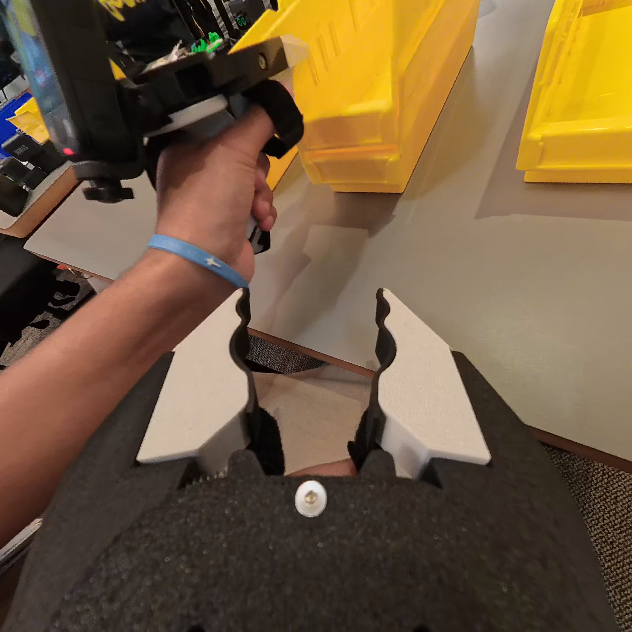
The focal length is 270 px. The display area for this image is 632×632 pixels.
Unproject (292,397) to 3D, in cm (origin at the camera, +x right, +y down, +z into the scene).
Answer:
(-2.2, 7.8, 25.4)

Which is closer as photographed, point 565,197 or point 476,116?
point 565,197

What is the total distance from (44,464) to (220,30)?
1.967 metres

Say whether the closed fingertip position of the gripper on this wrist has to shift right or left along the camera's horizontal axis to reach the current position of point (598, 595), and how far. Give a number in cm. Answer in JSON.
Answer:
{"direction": "right", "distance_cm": 4.5}

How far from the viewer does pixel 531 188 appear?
0.216 meters

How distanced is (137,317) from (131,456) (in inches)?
4.14

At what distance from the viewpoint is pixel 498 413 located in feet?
0.228

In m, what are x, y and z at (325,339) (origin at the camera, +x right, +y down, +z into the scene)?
(0.008, 0.019, 0.221)

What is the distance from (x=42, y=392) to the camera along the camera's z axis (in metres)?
0.130

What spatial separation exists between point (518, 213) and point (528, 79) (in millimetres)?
184

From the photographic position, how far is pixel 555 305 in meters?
0.171

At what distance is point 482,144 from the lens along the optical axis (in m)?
0.255

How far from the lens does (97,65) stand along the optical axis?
115 mm

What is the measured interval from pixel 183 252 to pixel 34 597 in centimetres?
13.7

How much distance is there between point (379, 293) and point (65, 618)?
129 millimetres

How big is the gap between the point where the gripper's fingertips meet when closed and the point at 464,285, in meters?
0.122

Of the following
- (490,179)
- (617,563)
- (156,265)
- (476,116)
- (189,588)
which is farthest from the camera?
(617,563)

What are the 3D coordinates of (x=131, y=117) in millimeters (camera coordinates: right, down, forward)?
(-90, -96, 129)

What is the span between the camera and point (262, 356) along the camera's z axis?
0.844m

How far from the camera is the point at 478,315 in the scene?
0.186 meters

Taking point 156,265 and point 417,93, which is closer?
point 156,265

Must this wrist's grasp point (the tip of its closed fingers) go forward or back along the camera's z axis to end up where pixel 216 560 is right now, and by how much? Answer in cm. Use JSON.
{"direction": "back", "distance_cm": 11.0}

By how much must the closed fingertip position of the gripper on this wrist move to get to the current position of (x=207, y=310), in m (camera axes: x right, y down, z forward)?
(-0.069, 0.011, 0.017)

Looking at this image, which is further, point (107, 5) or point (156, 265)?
point (107, 5)

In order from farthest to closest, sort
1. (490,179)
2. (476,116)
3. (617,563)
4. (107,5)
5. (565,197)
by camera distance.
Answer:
1. (107,5)
2. (617,563)
3. (476,116)
4. (490,179)
5. (565,197)

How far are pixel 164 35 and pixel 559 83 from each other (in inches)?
59.31

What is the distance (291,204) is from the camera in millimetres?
322
